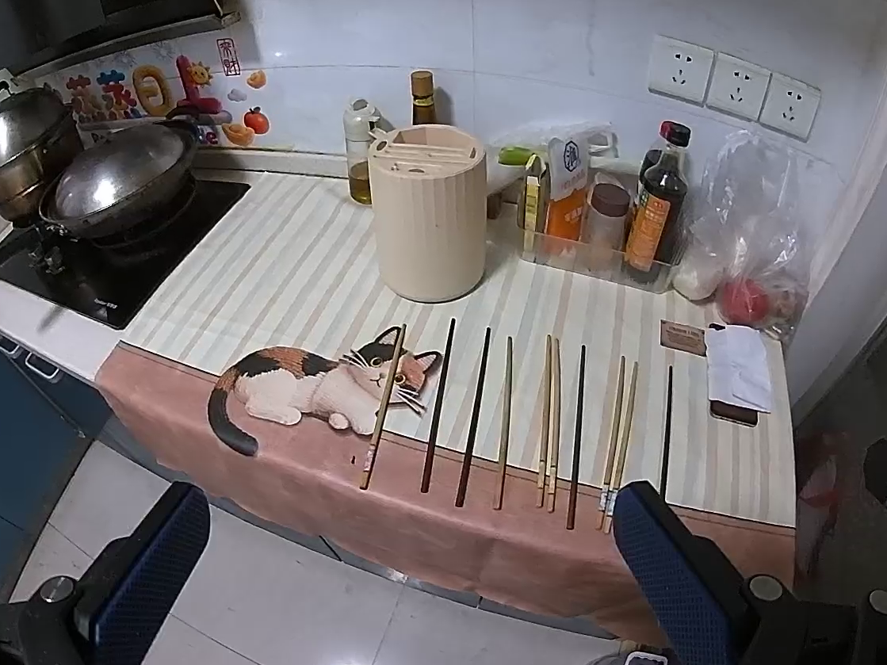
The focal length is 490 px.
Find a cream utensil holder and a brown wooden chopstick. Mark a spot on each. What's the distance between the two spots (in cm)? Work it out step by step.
Cream utensil holder: at (426, 170), depth: about 54.2 cm
Brown wooden chopstick: at (430, 449), depth: about 53.8 cm
Difference across the image: about 32.1 cm
Depth difference = 54.2 - 53.8 = 0.4 cm
Distance = sqrt(difference across the image^2 + depth difference^2) = sqrt(32.1^2 + 0.4^2) = 32.1 cm
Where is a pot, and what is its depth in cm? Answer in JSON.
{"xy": [25, 138], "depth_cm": 74.1}
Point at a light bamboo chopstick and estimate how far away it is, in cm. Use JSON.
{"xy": [399, 342], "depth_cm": 64.0}
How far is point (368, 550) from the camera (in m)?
0.642
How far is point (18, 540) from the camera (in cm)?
112.1
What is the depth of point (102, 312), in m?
0.724
